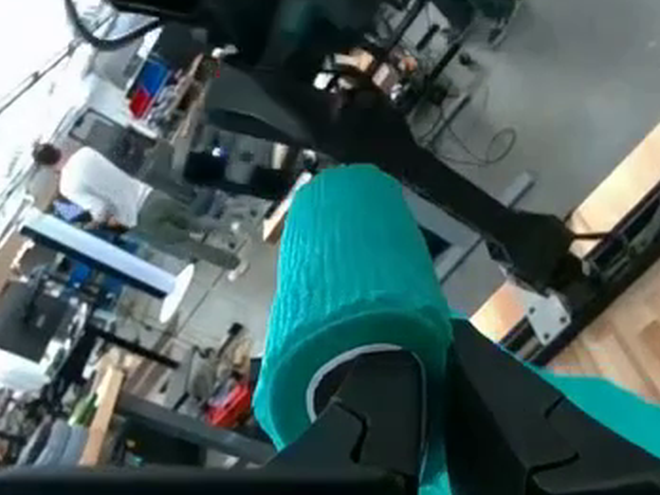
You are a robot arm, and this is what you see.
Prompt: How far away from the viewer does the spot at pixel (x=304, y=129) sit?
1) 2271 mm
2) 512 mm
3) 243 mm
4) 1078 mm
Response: 3

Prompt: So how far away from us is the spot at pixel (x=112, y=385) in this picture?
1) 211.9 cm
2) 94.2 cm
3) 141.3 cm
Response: 1

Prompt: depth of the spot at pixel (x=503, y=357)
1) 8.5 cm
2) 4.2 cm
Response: 1

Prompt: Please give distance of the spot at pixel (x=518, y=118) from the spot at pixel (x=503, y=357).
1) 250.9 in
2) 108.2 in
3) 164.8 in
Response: 2

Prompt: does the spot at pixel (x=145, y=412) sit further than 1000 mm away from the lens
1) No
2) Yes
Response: 2

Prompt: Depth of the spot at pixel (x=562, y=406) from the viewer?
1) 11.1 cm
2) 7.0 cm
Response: 2

